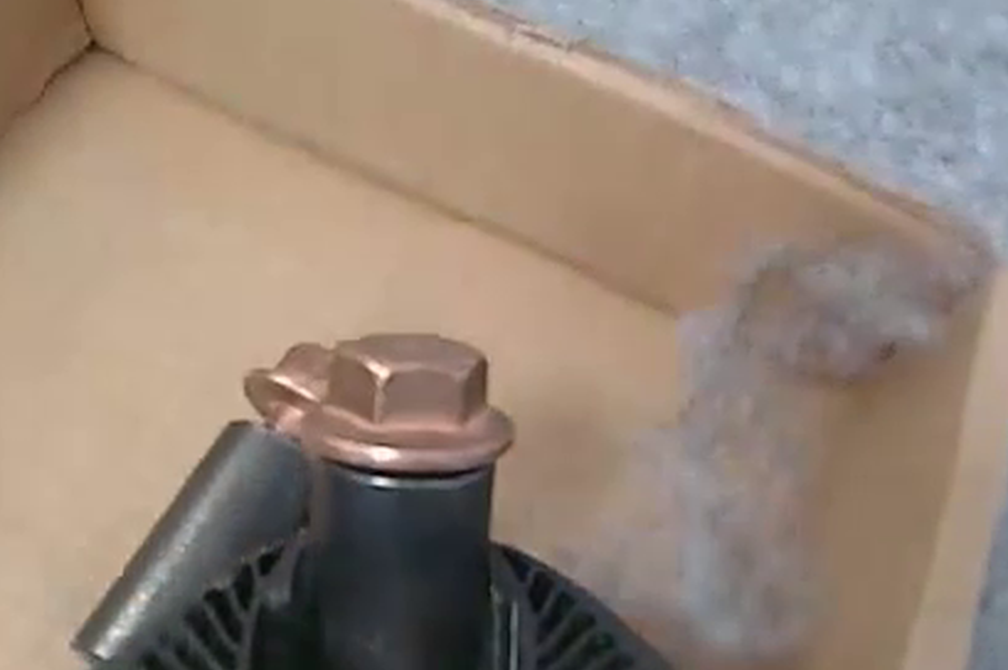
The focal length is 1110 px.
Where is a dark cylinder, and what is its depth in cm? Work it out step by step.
Position in the image: (398, 548)
Endpoints: (320, 629), (483, 633)
Size in the image = √((483 − 320)² + (633 − 629)²) = 163 px
True size ≈ 1.6 cm
Distance = focal length × true size ÷ size in the image = 1110 × 1.6 ÷ 163 = 10.9 cm
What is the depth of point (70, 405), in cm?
16.2
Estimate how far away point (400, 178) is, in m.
0.186
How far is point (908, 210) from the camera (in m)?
0.149
